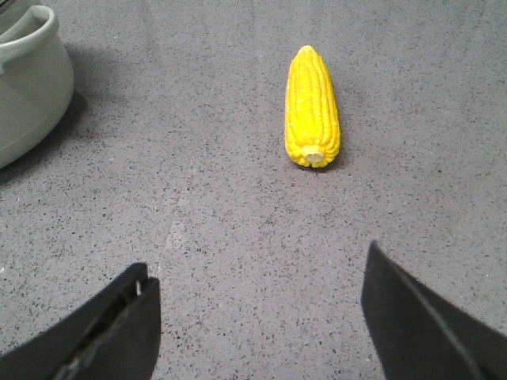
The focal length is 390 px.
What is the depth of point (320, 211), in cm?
34.4
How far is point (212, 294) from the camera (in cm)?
29.6
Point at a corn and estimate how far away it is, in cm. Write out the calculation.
Location: (312, 124)
Edges: (285, 106), (337, 106)
Span in pixels = 337 - 285 = 52 px
Actual span ~ 4.9 cm
Distance from the camera = focal length * actual span / span in pixels = 390 * 4.9 / 52 = 36.8 cm
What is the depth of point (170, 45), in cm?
53.0
